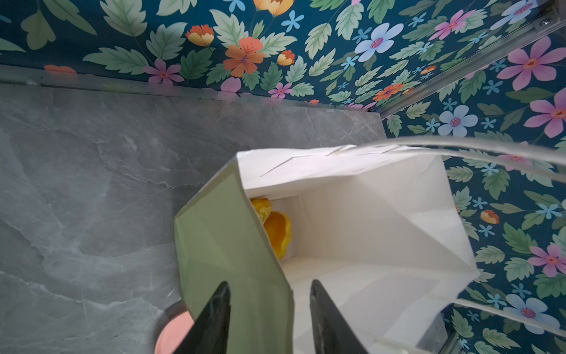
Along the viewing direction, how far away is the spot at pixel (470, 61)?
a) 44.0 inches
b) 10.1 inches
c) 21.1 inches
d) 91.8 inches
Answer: c
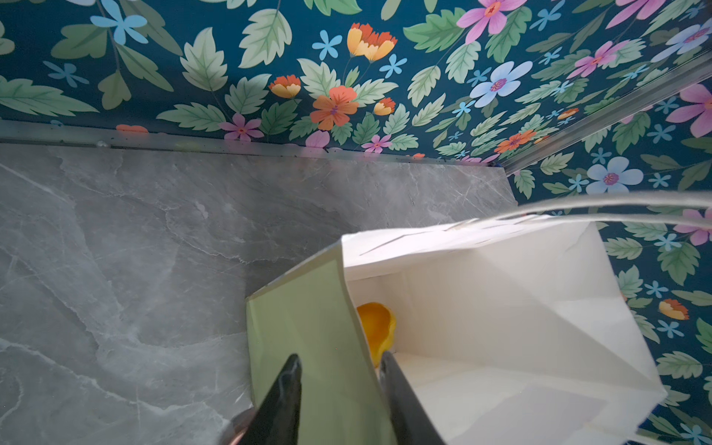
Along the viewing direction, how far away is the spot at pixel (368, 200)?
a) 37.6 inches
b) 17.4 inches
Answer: b
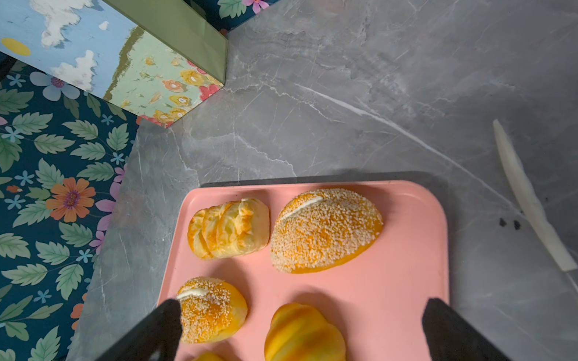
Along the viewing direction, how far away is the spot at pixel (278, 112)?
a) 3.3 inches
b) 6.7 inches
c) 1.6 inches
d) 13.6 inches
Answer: d
